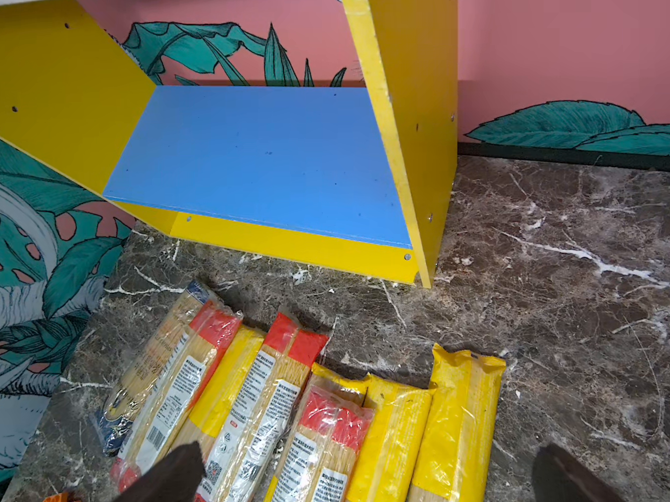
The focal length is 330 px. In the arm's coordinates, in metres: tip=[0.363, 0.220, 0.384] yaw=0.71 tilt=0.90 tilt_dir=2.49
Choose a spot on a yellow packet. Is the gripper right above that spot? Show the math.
Yellow packet: at (446, 493)
Where the gripper would land: (438, 433)
Offset right in the image ≈ 0.006 m
Offset up in the image ≈ -0.058 m
Image right, in the arm's axes = (cos(yaw), sin(yaw)) = (cos(0.71), sin(0.71)) = (0.758, 0.652)
Image up, in the arm's axes = (-sin(yaw), cos(yaw)) = (-0.652, 0.758)
Move = offset right × image right + offset up × image up = 0.006 × (0.758, 0.652) + (-0.058) × (-0.652, 0.758) = (0.042, -0.040) m
New position = tip + move = (0.363, 0.220) + (0.042, -0.040) = (0.405, 0.180) m
Distance to move = √(0.042² + (-0.040)²) = 0.058 m
Lined up (within 0.02 m)? 0.058 ≥ 0.02, so no
